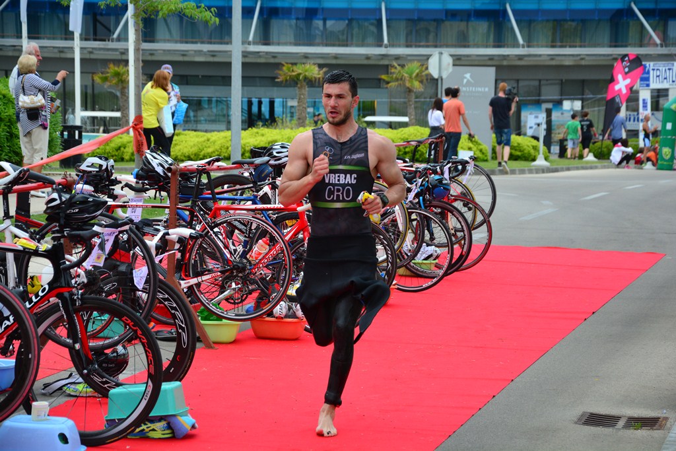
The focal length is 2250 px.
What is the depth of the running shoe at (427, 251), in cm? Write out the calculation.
Edges: (414, 259), (441, 251)
True size across the view ~ 24.1 cm
Apparent size = sqrt((441 - 414)**2 + (259 - 251)**2) = 28 px
Distance from the camera = focal length * true size / apparent size = 2250 * 24.1 / 28 = 1936.6 cm
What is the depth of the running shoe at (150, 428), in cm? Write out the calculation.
Edges: (127, 436), (174, 435)
True size across the view ~ 21.4 cm
Apparent size = sqrt((174 - 127)**2 + (436 - 435)**2) = 47 px
Distance from the camera = focal length * true size / apparent size = 2250 * 21.4 / 47 = 1024.5 cm
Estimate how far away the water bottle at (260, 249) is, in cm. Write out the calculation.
Edges: (268, 237), (250, 259)
True size across the view ~ 18.5 cm
Apparent size = sqrt((268 - 250)**2 + (259 - 237)**2) = 28 px
Distance from the camera = focal length * true size / apparent size = 2250 * 18.5 / 28 = 1486.6 cm
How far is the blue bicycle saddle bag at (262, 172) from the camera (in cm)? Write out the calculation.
Edges: (253, 173), (272, 173)
True size across the view ~ 13.3 cm
Apparent size = 272 - 253 = 19 px
Distance from the camera = focal length * true size / apparent size = 2250 * 13.3 / 19 = 1575.0 cm
